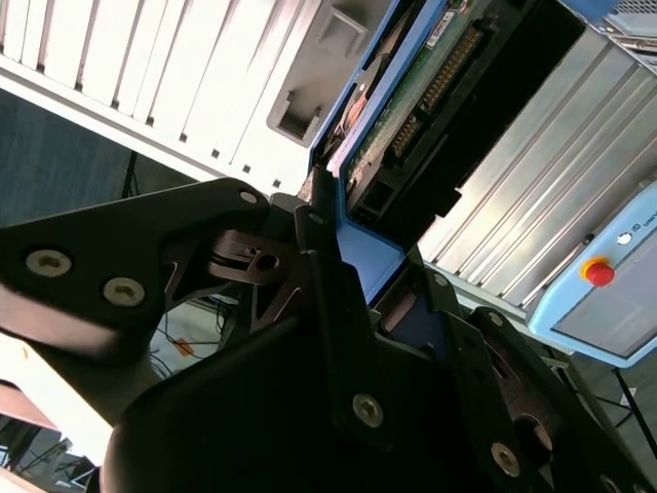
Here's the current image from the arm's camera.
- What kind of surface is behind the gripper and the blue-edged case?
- A grooved, silvery metal surface
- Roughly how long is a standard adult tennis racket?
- About 69 cm (27 inches)
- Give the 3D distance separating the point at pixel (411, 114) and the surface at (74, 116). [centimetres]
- 46.6 cm
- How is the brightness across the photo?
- It is uneven, with a very bright, washed-out area at the upper left and deep shadow on the black gripper.
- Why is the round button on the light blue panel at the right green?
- It isn't green; the round button on that panel is red.
